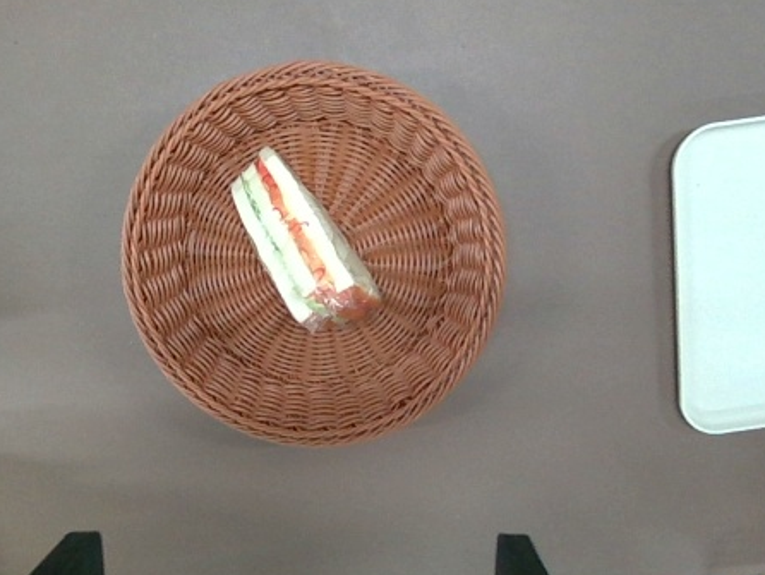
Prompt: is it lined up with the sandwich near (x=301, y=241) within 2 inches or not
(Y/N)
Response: N.

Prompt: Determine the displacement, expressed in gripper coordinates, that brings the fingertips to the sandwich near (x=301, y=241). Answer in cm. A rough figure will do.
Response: Left: 2 centimetres; up: 6 centimetres; forward: 31 centimetres.

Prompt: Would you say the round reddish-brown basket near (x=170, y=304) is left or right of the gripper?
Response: Left.

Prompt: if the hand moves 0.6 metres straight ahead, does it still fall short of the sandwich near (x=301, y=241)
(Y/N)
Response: N.

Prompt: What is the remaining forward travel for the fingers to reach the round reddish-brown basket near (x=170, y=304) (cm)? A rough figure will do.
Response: 38 centimetres.

